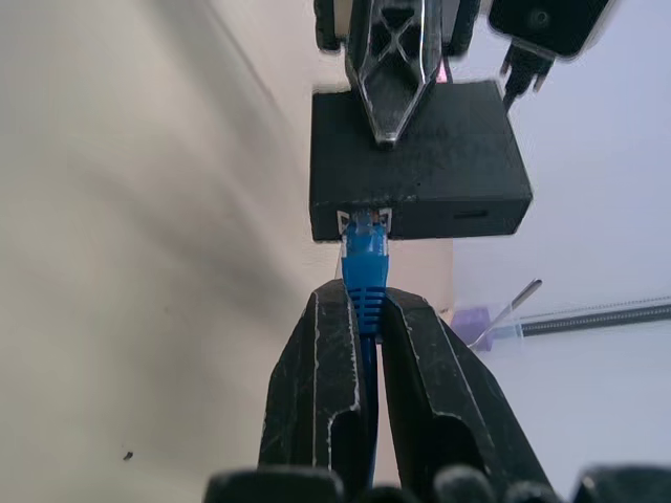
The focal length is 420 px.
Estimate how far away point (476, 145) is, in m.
0.114
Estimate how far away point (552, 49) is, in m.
0.165
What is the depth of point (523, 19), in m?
0.162
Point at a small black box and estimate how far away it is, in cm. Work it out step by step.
Position in the image: (453, 180)
Edge pixels: (310, 169), (520, 156)
Span in pixels = sqrt((520 - 310)**2 + (169 - 156)**2) = 210 px
Physical span ~ 5.7 cm
Distance from the camera = focal length * physical span / span in pixels = 420 * 5.7 / 210 = 11.4 cm
